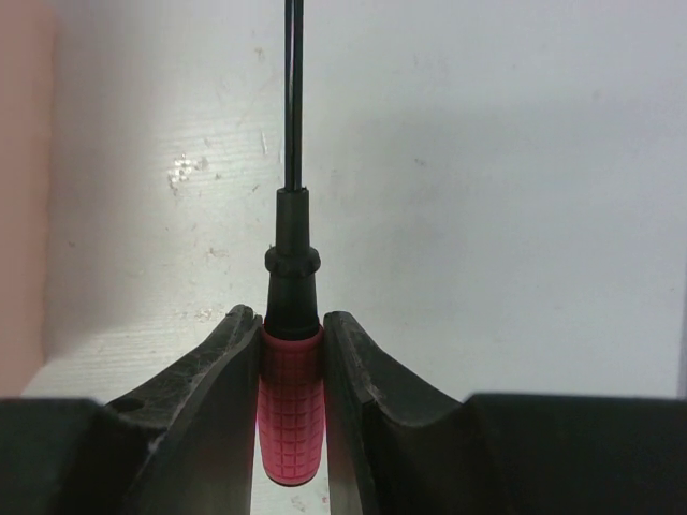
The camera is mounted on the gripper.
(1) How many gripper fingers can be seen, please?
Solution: Two fingers
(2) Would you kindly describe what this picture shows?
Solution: Two dark gripper fingers are on either side of the red, grid-textured handle of a tool with a thin black shaft, in front of a pale, scuffed surface.
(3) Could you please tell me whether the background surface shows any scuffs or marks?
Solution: Yes, the background surface has some scuffs and marks on it.
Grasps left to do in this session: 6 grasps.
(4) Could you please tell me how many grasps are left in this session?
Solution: 6 grasps
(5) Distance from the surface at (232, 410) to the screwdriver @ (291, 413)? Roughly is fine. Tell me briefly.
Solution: About 63 mm apart.
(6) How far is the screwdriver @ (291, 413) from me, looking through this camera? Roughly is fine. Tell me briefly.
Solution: 140 mm from the camera.
